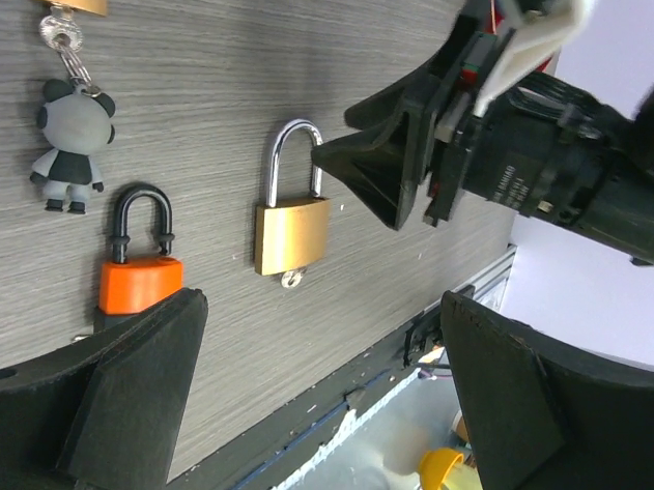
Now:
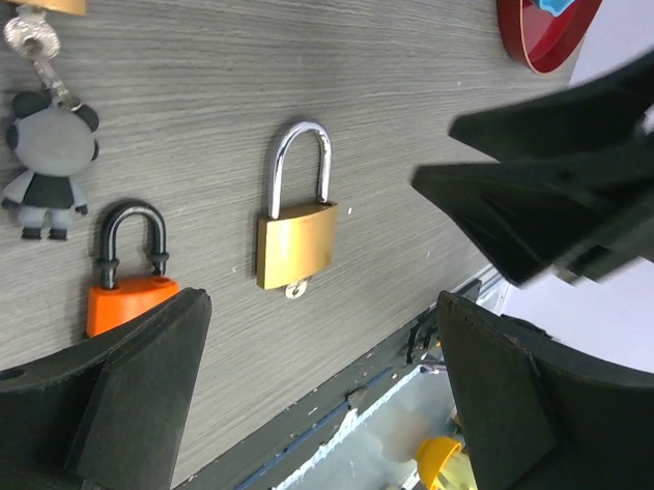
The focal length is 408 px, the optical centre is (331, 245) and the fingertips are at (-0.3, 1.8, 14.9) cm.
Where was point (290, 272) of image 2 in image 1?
[286, 261]
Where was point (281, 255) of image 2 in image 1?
[277, 243]
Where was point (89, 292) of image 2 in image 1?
[102, 267]
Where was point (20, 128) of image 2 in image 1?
[49, 110]
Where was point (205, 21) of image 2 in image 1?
[207, 26]
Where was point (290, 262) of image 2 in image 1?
[286, 251]
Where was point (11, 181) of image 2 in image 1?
[39, 158]
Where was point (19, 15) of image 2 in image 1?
[51, 13]
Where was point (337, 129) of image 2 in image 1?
[327, 128]
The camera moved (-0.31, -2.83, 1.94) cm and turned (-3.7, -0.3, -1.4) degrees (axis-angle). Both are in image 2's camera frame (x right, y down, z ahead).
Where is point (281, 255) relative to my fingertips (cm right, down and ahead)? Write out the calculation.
Match in image 1: (277, 243)
Lens distortion: small
Corrected for the turn = (277, 243) rotated by (3.7, 0.3, 1.4) degrees = (279, 215)
Parallax in y = 215 - 255 = -40 px
Pixels from centre = 215 - 245 = -30 px
Depth = (focal length · move down - pixels from centre · move ahead) / parallax = (408 · (-2.83) - (-30) · 1.94) / (-40) = (-1154.64 - (-58.2)) / (-40) = -1096.44 / (-40) = 27.4 cm
Right of the camera = (x - centre x) · depth / focal length = (281 - 331) · 27.4 / 408 = -3.4 cm
Down from the camera = (y - centre y) · depth / focal length = (255 - 245) · 27.4 / 408 = 0.7 cm
From the fingertips = (right, down, depth) - fingertips = (-3.4, 0.7, 27.4) - (-0.3, 1.8, 14.9) = (-3.1, -1.1, 12.5) cm
Is that point where the fingertips would close? no
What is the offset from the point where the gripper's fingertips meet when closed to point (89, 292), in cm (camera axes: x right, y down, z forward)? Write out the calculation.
Match in image 1: (102, 267)
Lens distortion: small
Corrected for the turn = (102, 267) rotated by (3.7, 0.3, 1.4) degrees = (105, 235)
Parallax in y = 235 - 292 = -57 px
Pixels from centre = 235 - 245 = -10 px
Depth = (focal length · move down - pixels from centre · move ahead) / parallax = (408 · (-2.83) - (-10) · 1.94) / (-57) = (-1154.64 - (-19.4)) / (-57) = -1135.24 / (-57) = 19.9 cm
Right of the camera ≈ -12.0 cm
Down from the camera ≈ 2.3 cm
From the fingertips = (right, down, depth) - fingertips = (-12.0, 2.3, 19.9) - (-0.3, 1.8, 14.9) = (-11.7, 0.5, 5.0) cm
Is that point where the fingertips would close? no
